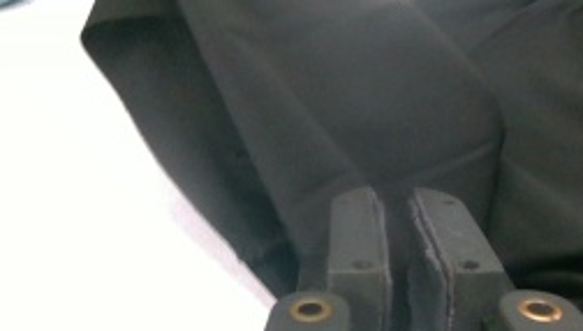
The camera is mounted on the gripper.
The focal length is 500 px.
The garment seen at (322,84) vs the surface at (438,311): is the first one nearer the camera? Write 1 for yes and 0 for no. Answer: 0
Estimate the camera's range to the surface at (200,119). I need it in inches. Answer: 6.4 inches.
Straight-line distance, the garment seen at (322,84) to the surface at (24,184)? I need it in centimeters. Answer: 13.3 centimeters.
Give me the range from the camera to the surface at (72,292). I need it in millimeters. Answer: 174 millimeters.
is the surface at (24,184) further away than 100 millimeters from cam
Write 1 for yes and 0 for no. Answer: 1
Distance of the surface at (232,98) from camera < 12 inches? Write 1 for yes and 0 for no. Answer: 1
